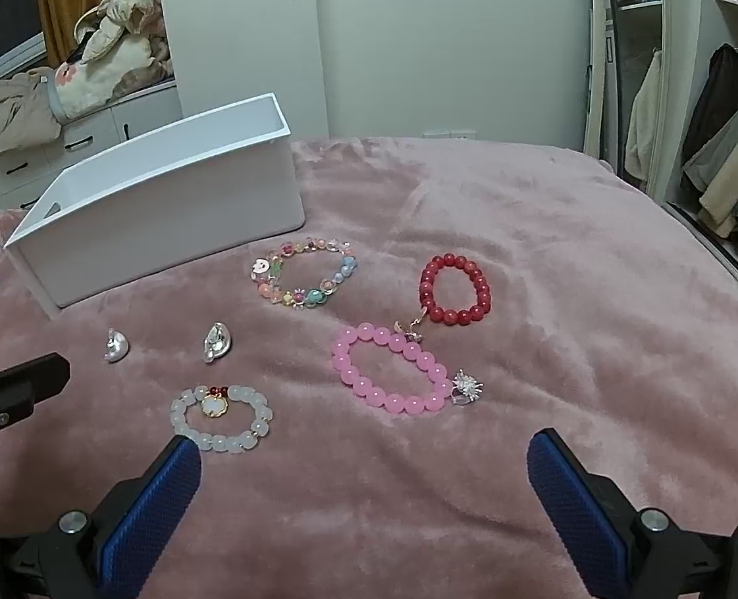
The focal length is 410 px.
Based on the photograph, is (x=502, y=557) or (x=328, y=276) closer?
(x=502, y=557)

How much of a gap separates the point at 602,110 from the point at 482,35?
18.17 inches

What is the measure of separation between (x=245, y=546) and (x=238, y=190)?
10.70 inches

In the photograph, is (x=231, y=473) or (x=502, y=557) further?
(x=231, y=473)

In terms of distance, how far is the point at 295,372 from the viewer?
0.256m

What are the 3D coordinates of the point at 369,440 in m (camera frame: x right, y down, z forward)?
(0.000, 0.078, 0.216)

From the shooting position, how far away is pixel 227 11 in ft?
2.461

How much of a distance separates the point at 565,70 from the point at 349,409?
1.310m

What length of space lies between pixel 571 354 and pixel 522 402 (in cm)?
5.4

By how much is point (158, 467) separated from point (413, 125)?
120.9 centimetres

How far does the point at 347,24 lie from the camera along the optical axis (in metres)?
0.891

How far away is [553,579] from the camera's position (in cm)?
14.4

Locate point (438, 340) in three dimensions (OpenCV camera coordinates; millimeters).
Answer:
(46, 27, 266)

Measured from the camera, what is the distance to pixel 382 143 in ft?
1.681

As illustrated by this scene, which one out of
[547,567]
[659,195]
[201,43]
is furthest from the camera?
[659,195]

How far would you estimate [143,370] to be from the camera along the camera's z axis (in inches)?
10.43

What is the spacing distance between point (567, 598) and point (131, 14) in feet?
4.912

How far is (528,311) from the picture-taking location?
27.6 centimetres

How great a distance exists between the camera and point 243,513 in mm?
187

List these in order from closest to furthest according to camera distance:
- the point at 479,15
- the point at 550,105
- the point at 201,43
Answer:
the point at 201,43
the point at 479,15
the point at 550,105

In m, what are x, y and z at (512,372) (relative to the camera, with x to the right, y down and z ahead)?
(0.091, 0.046, 0.243)

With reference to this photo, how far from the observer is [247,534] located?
0.580ft

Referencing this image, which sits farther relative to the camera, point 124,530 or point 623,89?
point 623,89
